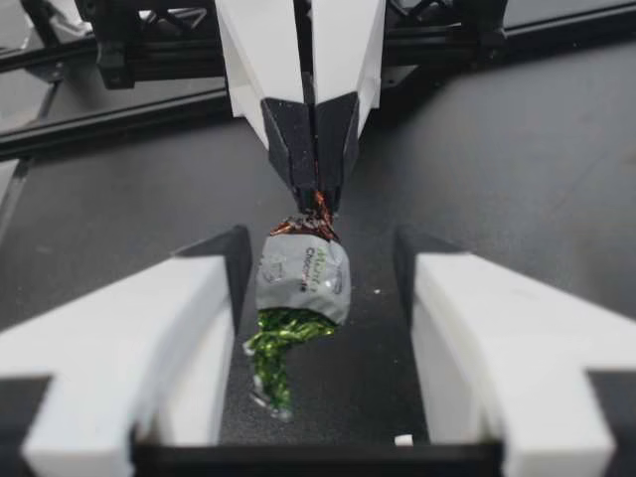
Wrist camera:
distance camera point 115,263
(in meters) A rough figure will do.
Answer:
approximately 0.49 m
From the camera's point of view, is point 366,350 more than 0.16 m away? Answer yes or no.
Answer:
yes
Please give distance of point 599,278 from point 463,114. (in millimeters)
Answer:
approximately 193 mm
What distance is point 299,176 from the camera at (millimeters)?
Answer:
approximately 179 mm
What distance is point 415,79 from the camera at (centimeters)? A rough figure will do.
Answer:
approximately 57 cm
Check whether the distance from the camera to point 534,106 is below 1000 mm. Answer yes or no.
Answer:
yes
